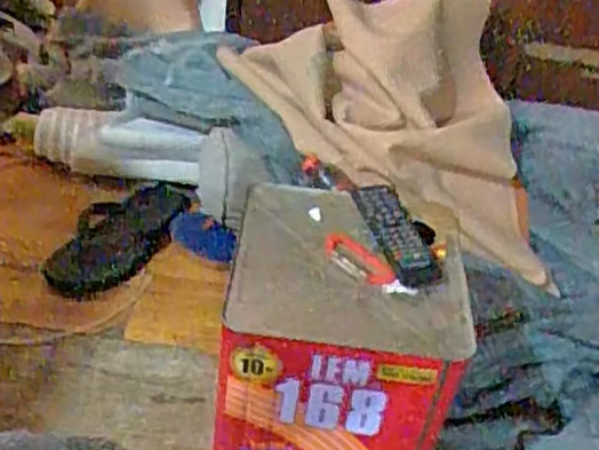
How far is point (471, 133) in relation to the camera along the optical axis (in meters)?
1.01

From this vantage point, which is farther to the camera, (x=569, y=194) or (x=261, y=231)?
(x=569, y=194)

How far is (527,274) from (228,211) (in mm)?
411

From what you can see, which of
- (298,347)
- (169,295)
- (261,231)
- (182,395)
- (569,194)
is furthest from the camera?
(569,194)

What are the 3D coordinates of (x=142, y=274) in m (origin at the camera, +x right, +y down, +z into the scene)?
(-0.205, 0.064, 1.002)

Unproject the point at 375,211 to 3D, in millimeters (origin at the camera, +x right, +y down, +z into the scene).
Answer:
(77, -14, 782)

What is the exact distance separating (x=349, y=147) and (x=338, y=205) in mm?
263

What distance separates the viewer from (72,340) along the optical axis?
915 millimetres

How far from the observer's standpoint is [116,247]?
1067 mm

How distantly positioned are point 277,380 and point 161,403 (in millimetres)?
254

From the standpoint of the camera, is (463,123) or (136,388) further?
(463,123)

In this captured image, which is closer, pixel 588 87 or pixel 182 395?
pixel 182 395

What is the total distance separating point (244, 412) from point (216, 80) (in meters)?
0.47

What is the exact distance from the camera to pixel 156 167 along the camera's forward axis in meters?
1.11

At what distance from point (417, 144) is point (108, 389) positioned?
49.5cm

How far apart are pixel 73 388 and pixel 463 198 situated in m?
0.53

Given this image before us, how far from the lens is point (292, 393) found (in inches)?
27.42

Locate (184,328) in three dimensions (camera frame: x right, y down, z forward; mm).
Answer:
(-143, 128, 955)

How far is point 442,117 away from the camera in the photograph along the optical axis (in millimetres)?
1055

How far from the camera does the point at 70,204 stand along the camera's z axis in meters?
1.07

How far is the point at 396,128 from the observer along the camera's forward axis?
1002 millimetres

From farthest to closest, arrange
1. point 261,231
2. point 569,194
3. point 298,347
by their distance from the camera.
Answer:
point 569,194, point 261,231, point 298,347

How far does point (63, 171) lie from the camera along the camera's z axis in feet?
3.67
